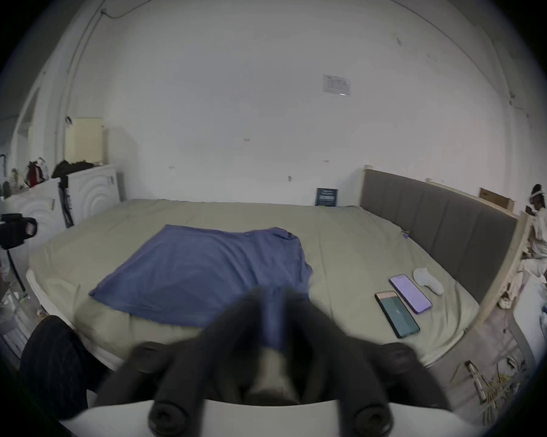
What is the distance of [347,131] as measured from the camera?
1.148m

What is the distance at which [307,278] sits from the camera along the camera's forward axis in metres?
0.482

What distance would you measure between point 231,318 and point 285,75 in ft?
4.805

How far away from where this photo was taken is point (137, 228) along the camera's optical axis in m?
0.701

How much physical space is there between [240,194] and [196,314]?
107.3cm

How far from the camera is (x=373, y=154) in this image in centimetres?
120.2

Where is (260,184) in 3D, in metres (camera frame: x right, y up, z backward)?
(-0.101, 0.262, -1.294)

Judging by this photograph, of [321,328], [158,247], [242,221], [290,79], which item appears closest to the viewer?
[321,328]

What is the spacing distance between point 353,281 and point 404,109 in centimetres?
159.8

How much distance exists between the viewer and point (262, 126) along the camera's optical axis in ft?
3.760

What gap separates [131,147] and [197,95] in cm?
79.9

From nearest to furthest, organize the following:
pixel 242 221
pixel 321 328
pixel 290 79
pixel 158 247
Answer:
pixel 321 328 → pixel 158 247 → pixel 242 221 → pixel 290 79

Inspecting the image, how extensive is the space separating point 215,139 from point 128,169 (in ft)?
3.167

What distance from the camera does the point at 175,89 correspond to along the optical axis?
1.005 metres

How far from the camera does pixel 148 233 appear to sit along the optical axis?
2.186 feet

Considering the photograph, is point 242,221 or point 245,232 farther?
point 242,221

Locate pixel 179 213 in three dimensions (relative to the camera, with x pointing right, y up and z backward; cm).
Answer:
(-56.8, 3.0, -94.4)

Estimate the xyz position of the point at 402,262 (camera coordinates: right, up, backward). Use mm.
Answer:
(488, -171, -522)

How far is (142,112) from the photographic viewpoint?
105.1 cm

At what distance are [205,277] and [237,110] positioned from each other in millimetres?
1174

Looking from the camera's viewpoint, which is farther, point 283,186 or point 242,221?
point 283,186

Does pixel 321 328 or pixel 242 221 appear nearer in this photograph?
pixel 321 328

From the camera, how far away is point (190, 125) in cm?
112.6
